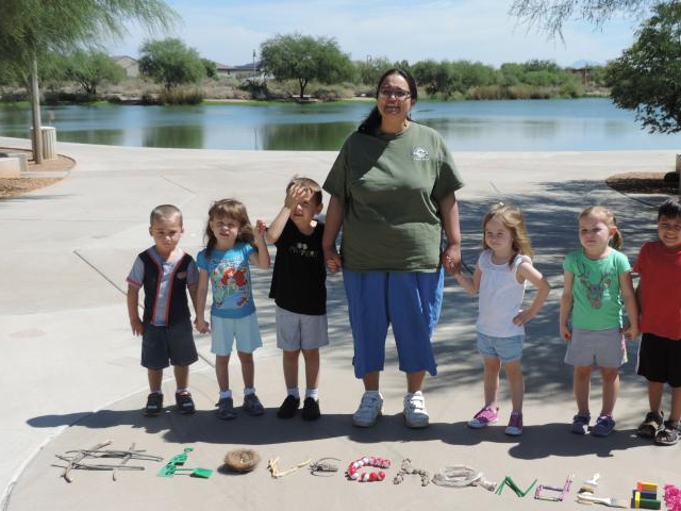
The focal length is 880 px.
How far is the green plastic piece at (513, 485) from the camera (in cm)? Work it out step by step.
Edges: (497, 484), (534, 488)
True size ≈ 16.5 cm
Size in the image = √((534 − 497)² + (488 − 484)²) = 37 px
Distance = focal length × true size / size in the image = 880 × 16.5 / 37 = 392.4 cm
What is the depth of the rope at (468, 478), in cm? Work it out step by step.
Edges: (431, 478), (497, 484)
True size ≈ 29.9 cm
Size in the image = √((497 − 431)² + (484 − 478)²) = 66 px
Distance = focal length × true size / size in the image = 880 × 29.9 / 66 = 398.7 cm
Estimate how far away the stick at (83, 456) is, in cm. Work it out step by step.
Edges: (66, 482), (111, 439)
True size ≈ 29.2 cm
Size in the image = √((111 − 66)² + (482 − 439)²) = 62 px
Distance = focal length × true size / size in the image = 880 × 29.2 / 62 = 414.5 cm
